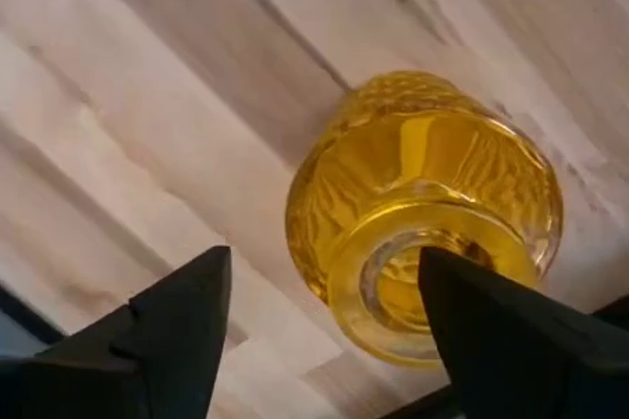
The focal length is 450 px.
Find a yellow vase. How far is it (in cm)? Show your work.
Position in the image: (422, 176)
Opposite edges: (343, 329), (494, 117)
Span in the image = √((494 - 343)² + (329 - 117)²) = 260 px
Real span ≈ 6.1 cm
Depth = focal length · real span / span in the image = 450 · 6.1 / 260 = 10.6 cm
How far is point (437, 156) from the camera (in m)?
0.103
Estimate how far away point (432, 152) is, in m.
0.104
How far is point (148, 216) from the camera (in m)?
0.228
